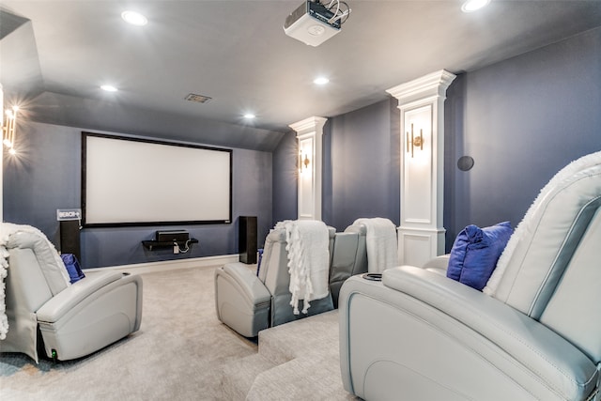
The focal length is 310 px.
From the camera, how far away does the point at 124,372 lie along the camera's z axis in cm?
207

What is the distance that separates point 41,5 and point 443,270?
10.7 feet

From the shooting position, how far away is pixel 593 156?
0.96 metres

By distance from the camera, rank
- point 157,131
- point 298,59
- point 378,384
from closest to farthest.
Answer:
point 378,384, point 298,59, point 157,131

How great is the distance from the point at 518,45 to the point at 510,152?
0.97 m

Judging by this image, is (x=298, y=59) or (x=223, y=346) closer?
(x=223, y=346)

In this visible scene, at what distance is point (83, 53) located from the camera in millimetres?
2943

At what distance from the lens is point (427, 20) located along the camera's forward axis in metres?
2.41

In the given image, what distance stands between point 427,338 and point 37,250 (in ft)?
7.68

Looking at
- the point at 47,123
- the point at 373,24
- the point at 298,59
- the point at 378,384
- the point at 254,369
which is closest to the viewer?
the point at 378,384

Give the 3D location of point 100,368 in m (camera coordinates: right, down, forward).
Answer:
(-1.36, 1.15, 2.11)

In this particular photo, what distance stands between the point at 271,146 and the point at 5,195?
419cm

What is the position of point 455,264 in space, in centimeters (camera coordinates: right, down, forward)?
(63, 26, 125)

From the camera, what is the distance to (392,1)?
2.18 m

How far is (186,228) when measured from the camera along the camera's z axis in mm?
5578

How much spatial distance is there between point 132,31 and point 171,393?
2.72m

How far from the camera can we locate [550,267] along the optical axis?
35.5 inches

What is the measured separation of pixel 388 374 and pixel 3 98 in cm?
463

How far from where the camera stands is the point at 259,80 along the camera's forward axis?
3.62 m

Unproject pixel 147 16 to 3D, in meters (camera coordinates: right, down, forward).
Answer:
(-1.16, -1.40, 2.35)

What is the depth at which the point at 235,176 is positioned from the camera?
613cm

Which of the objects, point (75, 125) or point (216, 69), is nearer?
point (216, 69)

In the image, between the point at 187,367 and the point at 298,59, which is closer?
the point at 187,367
